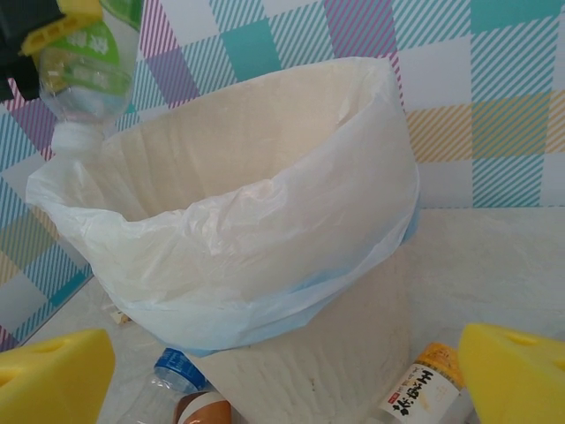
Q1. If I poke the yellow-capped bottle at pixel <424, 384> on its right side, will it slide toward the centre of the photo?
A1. yes

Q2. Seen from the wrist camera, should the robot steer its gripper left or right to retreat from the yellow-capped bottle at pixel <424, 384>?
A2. left

